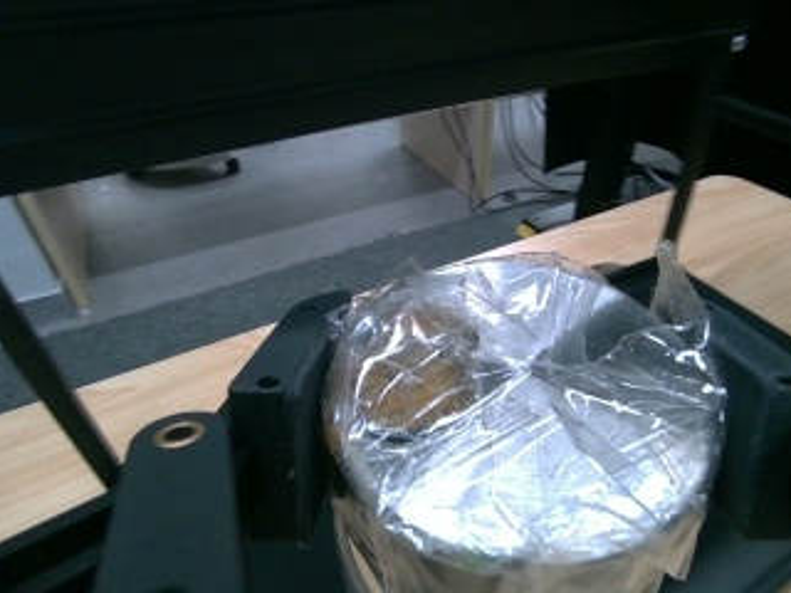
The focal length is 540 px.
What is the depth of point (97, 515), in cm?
6.7
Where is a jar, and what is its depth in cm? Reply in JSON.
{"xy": [512, 371], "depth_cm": 7.5}
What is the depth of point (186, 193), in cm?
194.4
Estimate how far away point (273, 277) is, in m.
1.54
